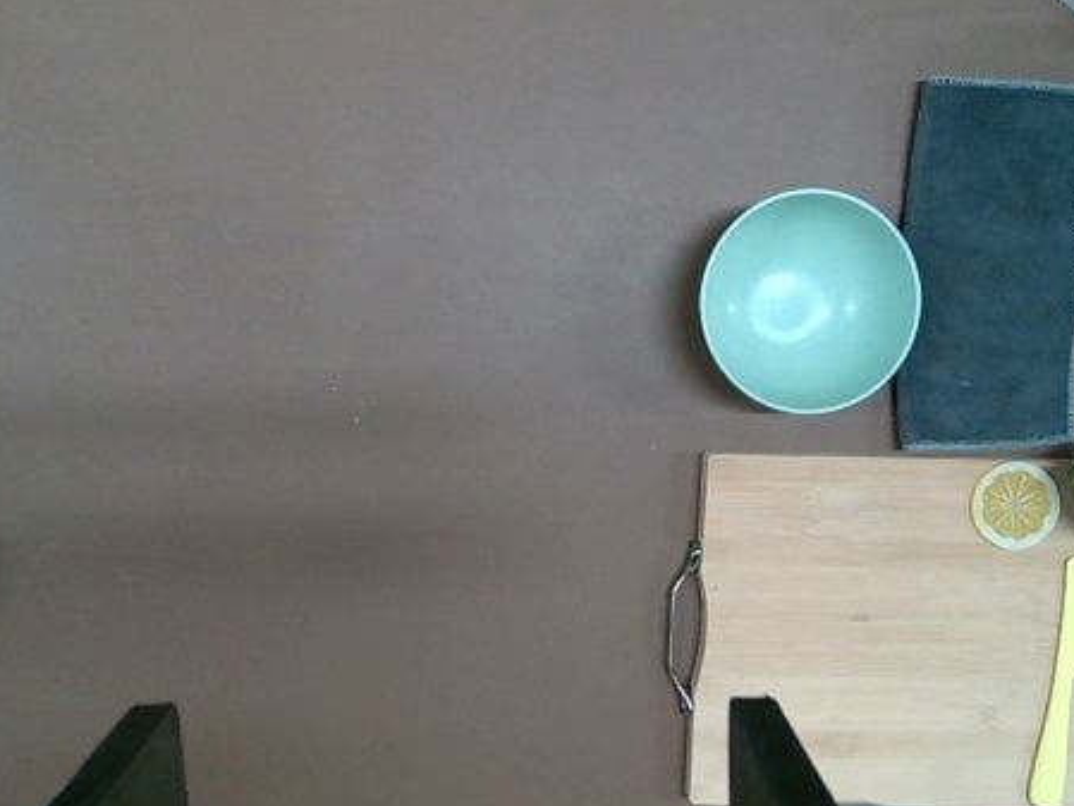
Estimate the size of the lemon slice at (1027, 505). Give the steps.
Physical size ≈ 5.9 cm
Endpoints: (972, 505), (1060, 505)
Size in the image = 1060 − 972 = 88 px
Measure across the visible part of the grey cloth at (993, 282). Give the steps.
Physical size ≈ 23.8 cm
Endpoints: (981, 449), (1009, 82)
Size in the image = √((1009 − 981)² + (449 − 82)²) = 368 px
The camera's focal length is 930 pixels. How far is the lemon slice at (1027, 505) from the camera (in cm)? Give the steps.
Distance = focal length × physical size / size in the image = 930 × 5.9 / 88 = 62.4 cm
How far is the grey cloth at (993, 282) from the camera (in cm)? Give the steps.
Distance = focal length × physical size / size in the image = 930 × 23.8 / 368 = 60.1 cm
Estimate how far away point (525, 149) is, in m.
0.59
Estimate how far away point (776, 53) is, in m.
0.59
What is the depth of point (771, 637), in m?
0.60
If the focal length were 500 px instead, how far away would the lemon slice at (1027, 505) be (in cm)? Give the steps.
Distance = focal length × physical size / size in the image = 500 × 5.9 / 88 = 33.5 cm
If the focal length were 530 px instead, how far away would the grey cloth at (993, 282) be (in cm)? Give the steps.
Distance = focal length × physical size / size in the image = 530 × 23.8 / 368 = 34.3 cm
